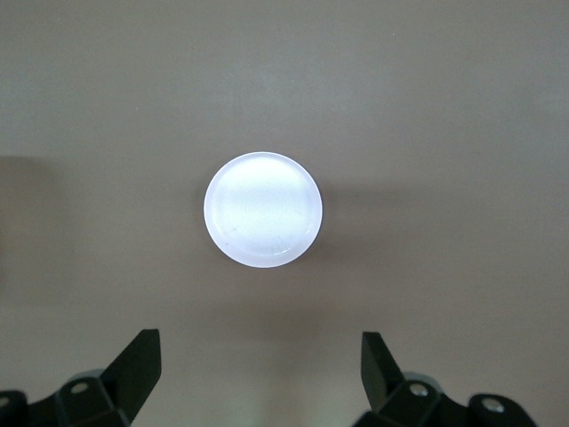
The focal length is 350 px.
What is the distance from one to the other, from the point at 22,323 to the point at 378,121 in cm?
69.6

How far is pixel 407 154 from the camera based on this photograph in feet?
1.74

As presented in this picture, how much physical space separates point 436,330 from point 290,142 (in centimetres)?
40.6

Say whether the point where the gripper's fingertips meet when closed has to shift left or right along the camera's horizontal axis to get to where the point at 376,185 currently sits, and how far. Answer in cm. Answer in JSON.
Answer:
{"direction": "right", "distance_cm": 15.2}

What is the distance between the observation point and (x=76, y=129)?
529mm

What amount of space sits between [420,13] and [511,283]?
0.45 meters

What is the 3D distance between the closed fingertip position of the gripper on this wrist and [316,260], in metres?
0.41

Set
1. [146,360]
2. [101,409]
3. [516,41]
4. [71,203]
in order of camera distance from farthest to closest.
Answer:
[71,203], [516,41], [146,360], [101,409]

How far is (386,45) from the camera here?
498 mm

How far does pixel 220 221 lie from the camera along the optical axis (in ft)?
1.80

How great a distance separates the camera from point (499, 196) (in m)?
0.54

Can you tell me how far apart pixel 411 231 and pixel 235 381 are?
40.7cm

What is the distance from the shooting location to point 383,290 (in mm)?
579

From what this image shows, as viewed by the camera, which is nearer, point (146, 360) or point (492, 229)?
point (146, 360)

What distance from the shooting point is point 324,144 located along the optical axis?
0.53m

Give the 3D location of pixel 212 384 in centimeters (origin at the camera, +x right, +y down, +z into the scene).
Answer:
(-13.6, 30.9, 62.2)

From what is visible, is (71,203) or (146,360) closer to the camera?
(146,360)

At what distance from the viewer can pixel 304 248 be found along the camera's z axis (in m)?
0.55

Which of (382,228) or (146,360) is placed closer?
(146,360)

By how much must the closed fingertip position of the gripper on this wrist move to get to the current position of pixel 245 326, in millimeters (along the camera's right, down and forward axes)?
(-60, 135, 434)

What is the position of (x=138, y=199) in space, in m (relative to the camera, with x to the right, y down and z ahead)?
(-0.239, -0.025, 0.552)

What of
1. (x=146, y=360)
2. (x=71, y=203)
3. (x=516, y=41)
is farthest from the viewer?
(x=71, y=203)

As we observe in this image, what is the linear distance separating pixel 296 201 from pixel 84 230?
354mm

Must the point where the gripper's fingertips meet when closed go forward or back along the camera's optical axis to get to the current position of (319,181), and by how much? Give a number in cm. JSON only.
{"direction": "forward", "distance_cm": 37.8}

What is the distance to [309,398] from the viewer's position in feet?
2.05

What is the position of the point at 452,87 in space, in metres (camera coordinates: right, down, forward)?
(0.247, -0.190, 0.509)
